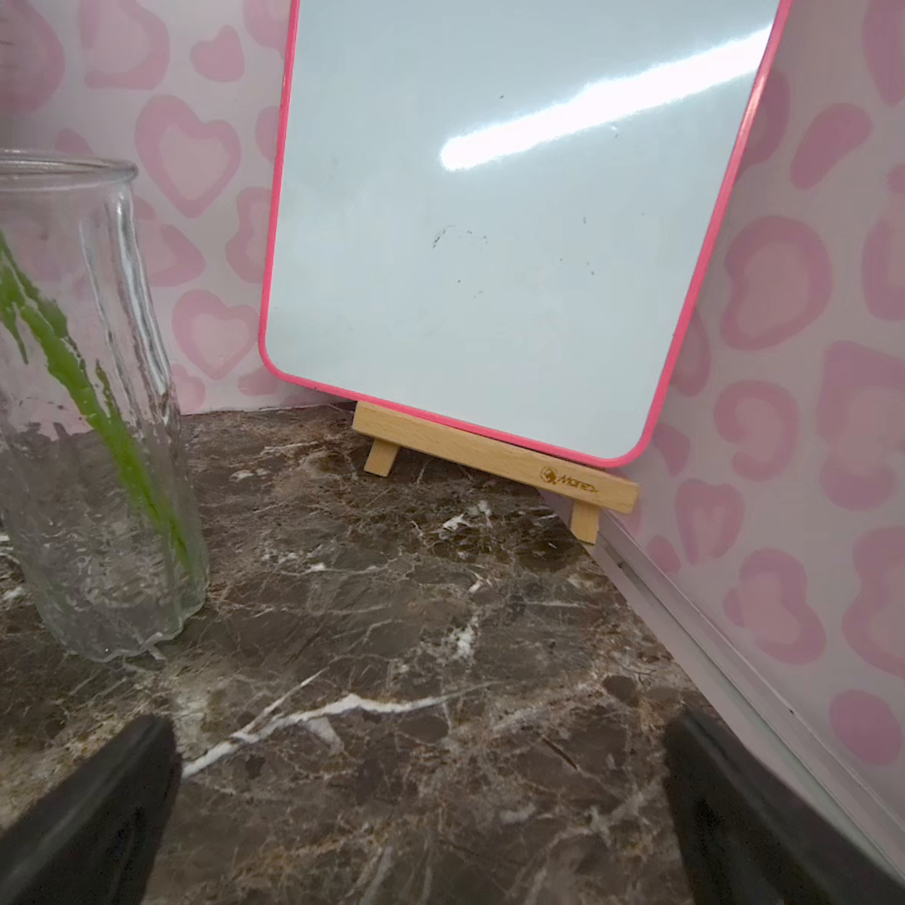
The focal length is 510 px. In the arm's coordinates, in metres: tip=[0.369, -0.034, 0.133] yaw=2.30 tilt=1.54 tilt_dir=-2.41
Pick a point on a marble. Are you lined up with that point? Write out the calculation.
Marble: at (420, 692)
Spot straight below the gripper: below the picture
Error right in the picture: about 0.007 m
Error up in the picture: about 0.102 m
Picture right, in the arm's axes = (cos(yaw), sin(yaw)) = (cos(2.30), sin(2.30)) = (-0.666, 0.746)
Picture up, in the arm's axes = (-sin(yaw), cos(yaw)) = (-0.746, -0.666)
Move = error right * picture right + error up * picture up = 0.007 * (-0.666, 0.746) + 0.102 * (-0.746, -0.666) = (-0.081, -0.063) m
Goal = tip + move = (0.369, -0.034) + (-0.081, -0.063) = (0.288, -0.097) m
Distance to move = sqrt((-0.081)^2 + (-0.063)^2) = 0.103 m
Lined up (within 0.02 m)? 0.103 >= 0.02, so no
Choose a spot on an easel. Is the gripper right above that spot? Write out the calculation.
Easel: at (596, 488)
Spot straight below the gripper: below the picture
Error right in the picture: about 0.120 m
Error up in the picture: about 0.220 m
Picture right, in the arm's axes = (cos(yaw), sin(yaw)) = (cos(2.30), sin(2.30)) = (-0.666, 0.746)
Picture up, in the arm's axes = (-sin(yaw), cos(yaw)) = (-0.746, -0.666)
Move = error right * picture right + error up * picture up = 0.120 * (-0.666, 0.746) + 0.220 * (-0.746, -0.666) = (-0.244, -0.057) m
Goal = tip + move = (0.369, -0.034) + (-0.244, -0.057) = (0.125, -0.091) m
Distance to move = sqrt((-0.244)^2 + (-0.057)^2) = 0.251 m
Lined up (within 0.02 m)? 0.251 >= 0.02, so no
